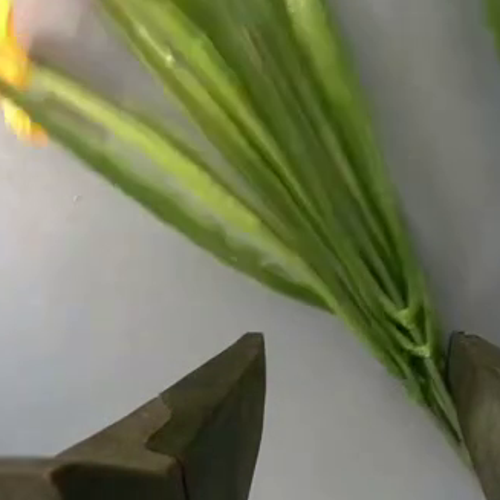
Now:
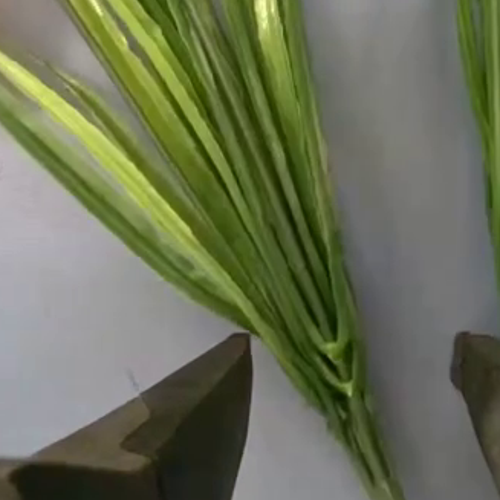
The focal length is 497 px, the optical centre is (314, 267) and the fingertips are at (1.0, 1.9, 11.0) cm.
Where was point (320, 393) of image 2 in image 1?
[396, 359]
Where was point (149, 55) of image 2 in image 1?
[197, 63]
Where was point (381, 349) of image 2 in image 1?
[454, 313]
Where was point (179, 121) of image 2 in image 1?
[231, 121]
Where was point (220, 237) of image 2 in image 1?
[282, 224]
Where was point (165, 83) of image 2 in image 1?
[215, 87]
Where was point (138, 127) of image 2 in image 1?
[194, 133]
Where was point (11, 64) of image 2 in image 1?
[75, 97]
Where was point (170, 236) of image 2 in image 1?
[236, 229]
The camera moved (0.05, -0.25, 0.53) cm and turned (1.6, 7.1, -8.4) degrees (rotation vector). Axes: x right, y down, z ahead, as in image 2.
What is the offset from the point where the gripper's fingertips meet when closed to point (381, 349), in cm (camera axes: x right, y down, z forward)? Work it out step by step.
In image 1: (454, 313)
Lens distortion: small
Without the rotation = (454, 313) rotated by (-1.6, -7.1, 8.4) degrees = (381, 341)
Shift in y = 341 − 349 = -8 px, too small to triangulate
Depth by eye ≈ 10.9 cm
Right of the camera = (x − centre x) × depth / focal length = (381 − 314) × 10.9 / 497 = 1.5 cm
Down from the camera = (y − centre y) × depth / focal length = (349 − 267) × 10.9 / 497 = 1.8 cm
Offset = (right, down, depth) − fingertips = (1.5, 1.8, 10.9) − (1.0, 1.9, 11.0) = (0.5, -0.1, -0.1) cm
Would the fingertips close on that exact spot? yes
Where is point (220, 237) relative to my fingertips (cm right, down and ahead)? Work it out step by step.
In image 1: (282, 224)
Lens distortion: small
Without the rotation = (282, 224) rotated by (-1.6, -7.1, 8.4) degrees = (225, 229)
Shift in y = 229 − 237 = -8 px, too small to triangulate
Depth by eye ≈ 10.7 cm
Right of the camera = (x − centre x) × depth / focal length = (220 − 314) × 10.7 / 497 = -2.0 cm
Down from the camera = (y − centre y) × depth / focal length = (237 − 267) × 10.7 / 497 = -0.6 cm
Offset = (right, down, depth) − fingertips = (-2.0, -0.6, 10.7) − (1.0, 1.9, 11.0) = (-3.0, -2.5, -0.3) cm
Would the fingertips close on that exact spot? no
